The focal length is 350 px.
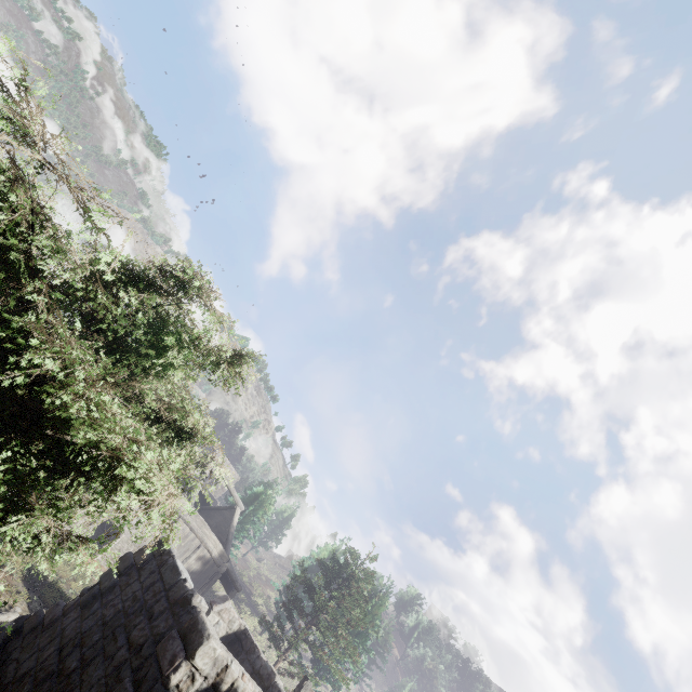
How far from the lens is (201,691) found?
5.96 m

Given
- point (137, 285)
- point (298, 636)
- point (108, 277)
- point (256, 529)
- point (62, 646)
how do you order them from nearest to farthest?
1. point (108, 277)
2. point (137, 285)
3. point (62, 646)
4. point (298, 636)
5. point (256, 529)

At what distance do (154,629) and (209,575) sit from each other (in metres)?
18.6

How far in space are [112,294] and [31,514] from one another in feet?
10.4

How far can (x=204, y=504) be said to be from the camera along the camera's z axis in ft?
96.7

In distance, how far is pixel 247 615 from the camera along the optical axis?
33.9 meters

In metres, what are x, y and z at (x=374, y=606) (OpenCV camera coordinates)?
(2.43, 22.09, 29.39)

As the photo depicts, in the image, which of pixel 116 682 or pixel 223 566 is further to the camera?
pixel 223 566

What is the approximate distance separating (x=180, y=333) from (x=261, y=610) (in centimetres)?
4822

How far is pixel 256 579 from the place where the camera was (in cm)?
5203

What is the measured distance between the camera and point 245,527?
3412cm

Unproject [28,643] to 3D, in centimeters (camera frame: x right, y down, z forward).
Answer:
(-707, 664, 771)

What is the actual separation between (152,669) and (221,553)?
62.7ft

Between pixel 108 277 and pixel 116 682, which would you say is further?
pixel 116 682

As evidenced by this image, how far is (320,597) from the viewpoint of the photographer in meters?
21.2

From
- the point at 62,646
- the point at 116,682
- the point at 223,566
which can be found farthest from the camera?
the point at 223,566

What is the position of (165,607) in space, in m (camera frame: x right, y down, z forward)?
(-3.65, 5.29, 7.01)

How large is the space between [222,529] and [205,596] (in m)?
8.12

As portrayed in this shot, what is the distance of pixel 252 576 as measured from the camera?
50969 millimetres

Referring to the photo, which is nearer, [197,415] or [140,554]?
[197,415]

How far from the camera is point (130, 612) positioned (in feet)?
23.9

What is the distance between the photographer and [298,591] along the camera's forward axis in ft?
119

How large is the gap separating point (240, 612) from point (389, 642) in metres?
21.4
